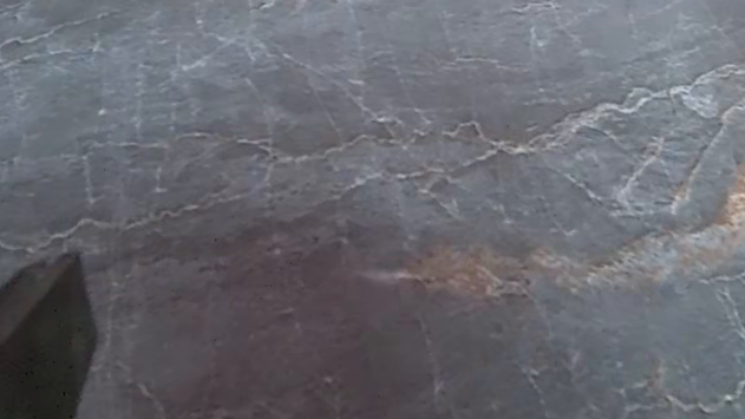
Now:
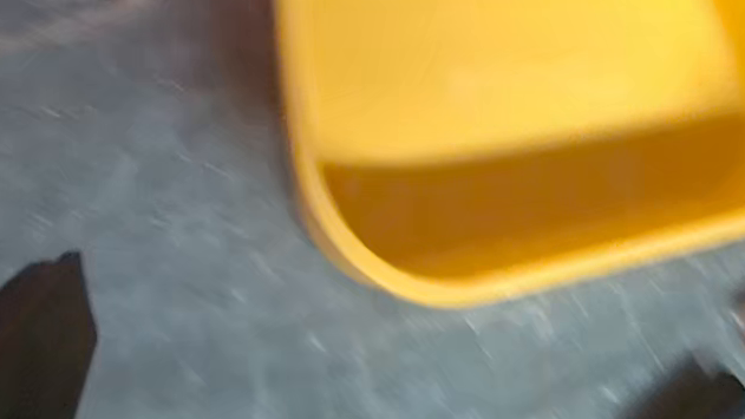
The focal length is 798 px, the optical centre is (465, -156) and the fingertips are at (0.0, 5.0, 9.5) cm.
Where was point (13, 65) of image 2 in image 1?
[608, 311]
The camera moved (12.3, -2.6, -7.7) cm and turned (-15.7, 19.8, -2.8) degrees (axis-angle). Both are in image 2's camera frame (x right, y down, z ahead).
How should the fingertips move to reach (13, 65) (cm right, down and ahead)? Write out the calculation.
In image 1: (608, 311)
Lens distortion: small
Corrected for the turn = (608, 311) rotated by (15.7, -19.8, 2.8) degrees = (312, 51)
Shift in x = 312 - 13 = 299 px
Pixels from centre = 312 - 465 = -153 px
Depth = (focal length * move right - pixels from centre * move ahead) / shift = (798 * 12.3 - (-153) * (-7.7)) / 299 = (9815.4 - 1178.1) / 299 = 8637.3 / 299 = 28.9 cm
Right of the camera ~ -16.4 cm
Down from the camera ~ 7.5 cm
Offset = (right, down, depth) - fingertips = (-16.4, 7.5, 28.9) - (0.0, 5.0, 9.5) = (-16.4, 2.5, 19.4) cm
Is that point where the fingertips would close? no
